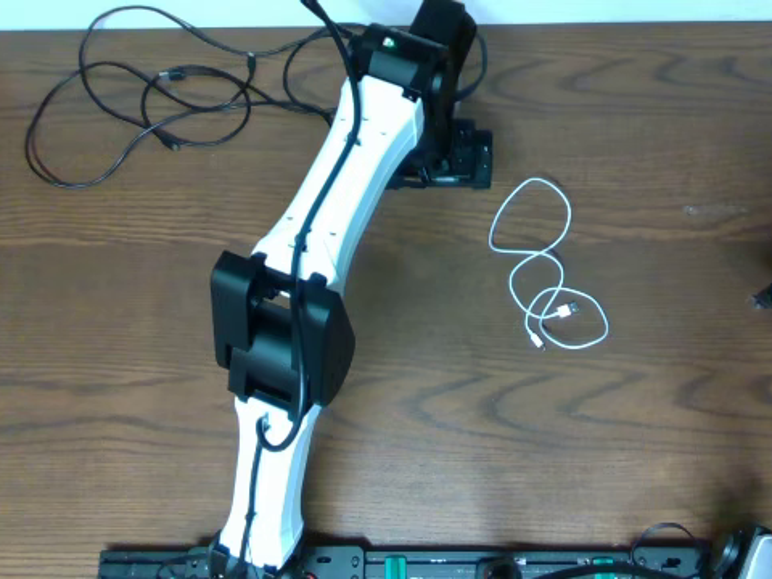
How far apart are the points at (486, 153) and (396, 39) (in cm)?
20.9
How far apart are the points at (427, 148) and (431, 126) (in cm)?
3.5
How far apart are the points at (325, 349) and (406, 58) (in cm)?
24.0
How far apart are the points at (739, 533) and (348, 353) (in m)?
0.440
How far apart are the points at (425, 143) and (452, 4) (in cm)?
12.6
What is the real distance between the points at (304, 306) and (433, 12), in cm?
31.5
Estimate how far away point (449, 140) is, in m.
0.734
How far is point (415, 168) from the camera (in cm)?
74.7
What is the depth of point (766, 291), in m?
0.714
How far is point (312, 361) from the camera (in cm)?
52.4
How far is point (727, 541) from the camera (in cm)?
70.6
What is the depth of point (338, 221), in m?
0.531
